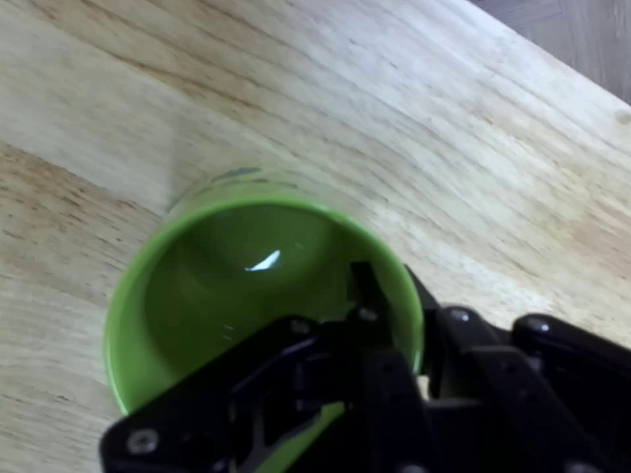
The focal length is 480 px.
estimated 3D distance, the surface at [419, 122] to the surface at [64, 382]:
203 mm
the surface at [440, 73] depth from viewpoint:
210 mm
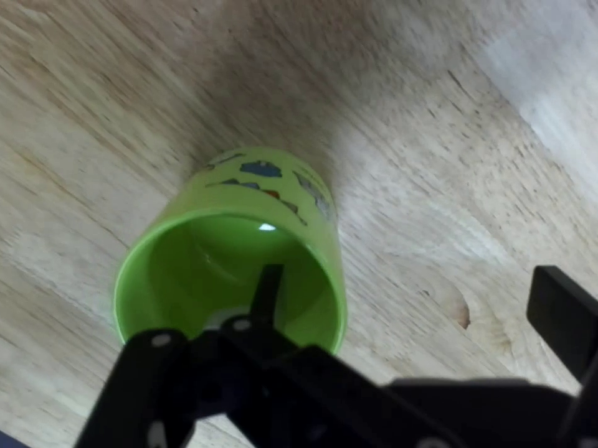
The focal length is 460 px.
estimated 3D distance, the surface at [91, 306] to the surface at [266, 99]:
163 mm
the surface at [266, 99] depth from viewpoint:
230 mm
